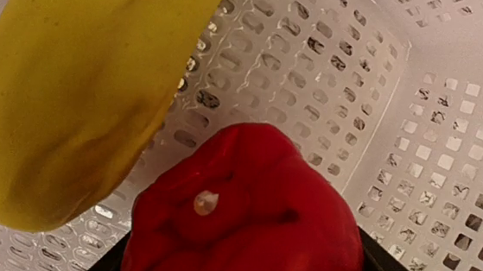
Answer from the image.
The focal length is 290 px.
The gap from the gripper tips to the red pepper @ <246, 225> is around 3.1 cm.
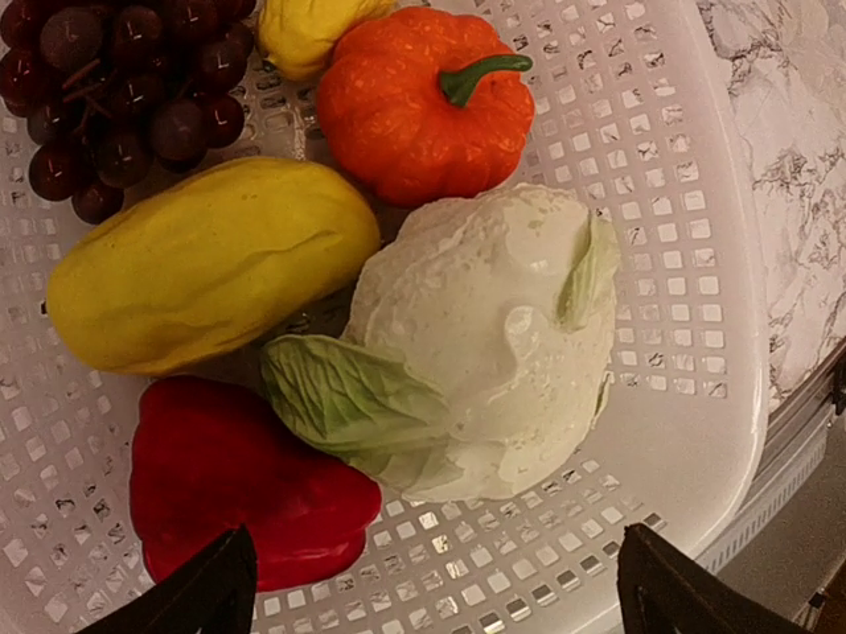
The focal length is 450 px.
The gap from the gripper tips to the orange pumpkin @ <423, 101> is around 13.1 cm.
